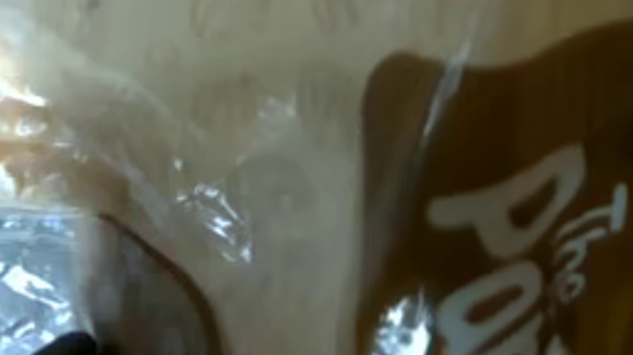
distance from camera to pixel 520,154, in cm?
7.4 cm
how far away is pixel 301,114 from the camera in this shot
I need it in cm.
7.8 cm
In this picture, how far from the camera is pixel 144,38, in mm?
78 mm
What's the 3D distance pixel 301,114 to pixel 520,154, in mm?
21 mm
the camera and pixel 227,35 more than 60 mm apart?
Yes
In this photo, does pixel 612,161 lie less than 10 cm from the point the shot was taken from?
Yes
